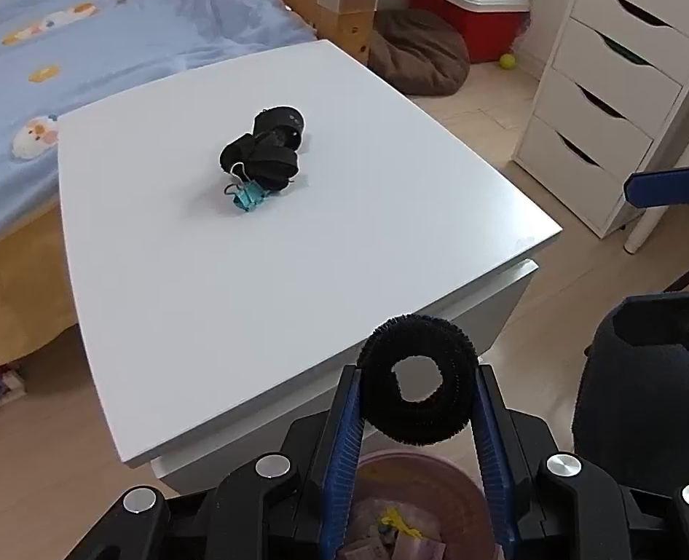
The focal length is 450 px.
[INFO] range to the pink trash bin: 53.4cm
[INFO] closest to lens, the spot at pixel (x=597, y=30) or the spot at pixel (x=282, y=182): the spot at pixel (x=282, y=182)
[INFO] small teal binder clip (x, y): (x=247, y=199)
